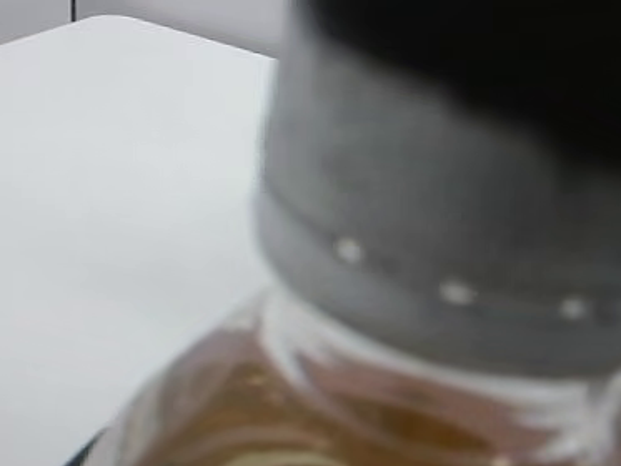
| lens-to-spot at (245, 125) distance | 54.1 centimeters. |
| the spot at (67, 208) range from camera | 41.1 centimeters. |
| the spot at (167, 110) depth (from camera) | 54.2 centimeters. |
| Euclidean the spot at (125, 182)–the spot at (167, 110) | 11.1 centimeters. |
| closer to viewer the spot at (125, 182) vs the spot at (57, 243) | The spot at (57, 243). |
